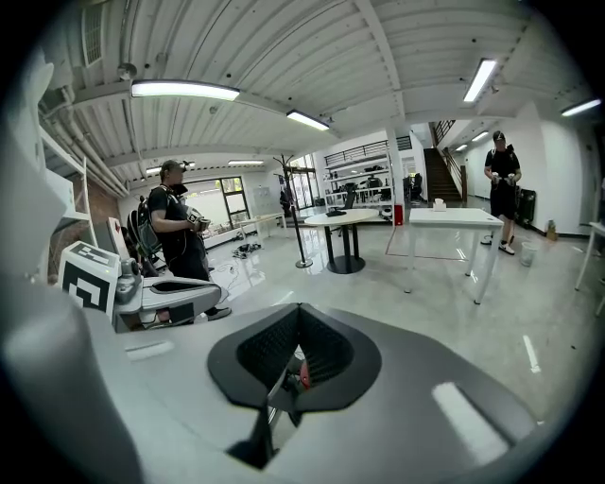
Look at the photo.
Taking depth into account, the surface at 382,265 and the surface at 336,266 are 0.63 metres apart.
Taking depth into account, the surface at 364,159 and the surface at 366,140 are 4.43 metres apart.
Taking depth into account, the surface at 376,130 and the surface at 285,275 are 4.14 metres apart.
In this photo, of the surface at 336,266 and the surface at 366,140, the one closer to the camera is the surface at 336,266.
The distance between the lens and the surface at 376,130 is 2.94 metres.
